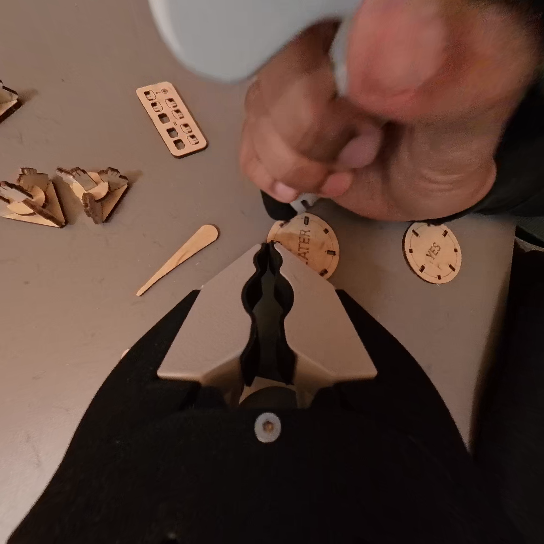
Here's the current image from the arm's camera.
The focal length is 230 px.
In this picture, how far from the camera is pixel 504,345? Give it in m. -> about 0.179 m
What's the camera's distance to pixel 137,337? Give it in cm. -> about 12.8 cm
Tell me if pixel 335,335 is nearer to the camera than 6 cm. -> no
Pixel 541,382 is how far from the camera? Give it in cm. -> about 14.3 cm
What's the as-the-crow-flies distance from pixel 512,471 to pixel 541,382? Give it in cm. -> about 5.7 cm
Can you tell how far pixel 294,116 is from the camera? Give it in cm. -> about 6.5 cm
